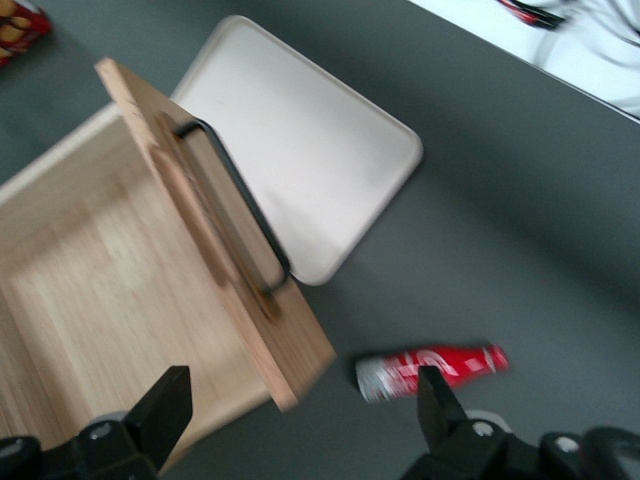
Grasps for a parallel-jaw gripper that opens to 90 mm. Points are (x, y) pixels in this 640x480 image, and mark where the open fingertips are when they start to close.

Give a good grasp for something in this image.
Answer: [[423, 340], [429, 363]]

